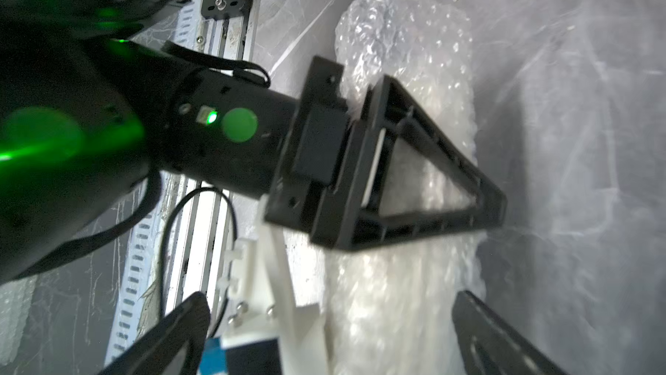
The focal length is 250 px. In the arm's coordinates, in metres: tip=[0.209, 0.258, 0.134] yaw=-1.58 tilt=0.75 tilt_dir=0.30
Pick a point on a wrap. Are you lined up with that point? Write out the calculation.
Wrap: pixel (403, 43)
Spot straight below the gripper: (363, 263)
Offset right in the picture ≈ 0.038 m
Offset up in the picture ≈ 0.119 m
Picture right, in the arm's axes = (cos(yaw), sin(yaw)) = (cos(-1.58), sin(-1.58)) = (-0.009, -1.000)
Picture up, in the arm's axes = (-sin(yaw), cos(yaw)) = (1.000, -0.009)
Move = offset right * picture right + offset up * picture up = 0.038 * (-0.009, -1.000) + 0.119 * (1.000, -0.009) = (0.119, -0.039) m
Target = tip + move = (0.209, 0.258) + (0.119, -0.039) = (0.328, 0.219) m
Length of the move = sqrt(0.119^2 + (-0.039)^2) = 0.125 m
Lined up (within 0.02 m)? 0.125 >= 0.02, so no
